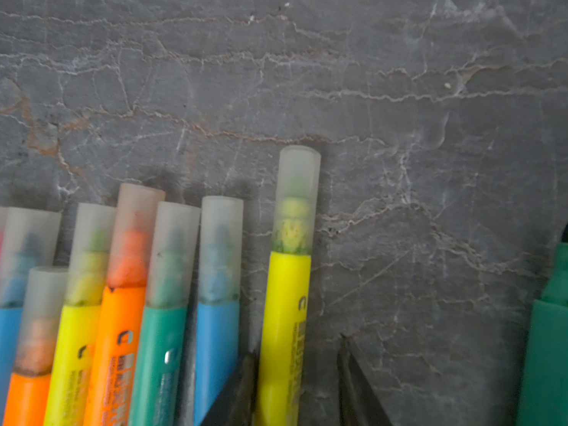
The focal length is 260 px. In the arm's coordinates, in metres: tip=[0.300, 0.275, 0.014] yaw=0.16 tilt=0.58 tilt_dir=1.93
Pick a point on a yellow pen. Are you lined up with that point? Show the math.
Yellow pen: pixel (284, 317)
Going straight down, the gripper lands at: (290, 367)
Error right in the image ≈ -0.001 m
Error up in the image ≈ 0.018 m
Image right, in the arm's axes = (cos(yaw), sin(yaw)) = (cos(0.16), sin(0.16)) = (0.987, 0.159)
Image up, in the arm's axes = (-sin(yaw), cos(yaw)) = (-0.159, 0.987)
Move = error right · image right + error up · image up = -0.001 · (0.987, 0.159) + 0.018 · (-0.159, 0.987) = (-0.004, 0.018) m
Goal = tip + move = (0.300, 0.275) + (-0.004, 0.018) = (0.296, 0.293) m
Distance to move = √((-0.004)² + 0.018²) = 0.018 m
Lined up (within 0.02 m)? 0.018 < 0.02, so yes
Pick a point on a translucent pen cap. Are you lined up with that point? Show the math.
Translucent pen cap: pixel (177, 253)
Going straight down, the gripper lands at: (290, 367)
Error right in the image ≈ -0.040 m
Error up in the image ≈ 0.038 m
Image right, in the arm's axes = (cos(yaw), sin(yaw)) = (cos(0.16), sin(0.16)) = (0.987, 0.159)
Image up, in the arm's axes = (-sin(yaw), cos(yaw)) = (-0.159, 0.987)
Move = error right · image right + error up · image up = -0.040 · (0.987, 0.159) + 0.038 · (-0.159, 0.987) = (-0.046, 0.031) m
Goal = tip + move = (0.300, 0.275) + (-0.046, 0.031) = (0.254, 0.306) m
Distance to move = √((-0.046)² + 0.031²) = 0.055 m
Lined up (within 0.02 m)? 0.055 ≥ 0.02, so no
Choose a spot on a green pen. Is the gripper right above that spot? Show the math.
Green pen: pixel (557, 357)
Going straight down, the gripper lands at: (290, 367)
Error right in the image ≈ 0.084 m
Error up in the image ≈ 0.008 m
Image right, in the arm's axes = (cos(yaw), sin(yaw)) = (cos(0.16), sin(0.16)) = (0.987, 0.159)
Image up, in the arm's axes = (-sin(yaw), cos(yaw)) = (-0.159, 0.987)
Move = error right · image right + error up · image up = 0.084 · (0.987, 0.159) + 0.008 · (-0.159, 0.987) = (0.082, 0.021) m
Goal = tip + move = (0.300, 0.275) + (0.082, 0.021) = (0.382, 0.296) m
Distance to move = √(0.082² + 0.021²) = 0.085 m
Lined up (within 0.02 m)? 0.085 ≥ 0.02, so no
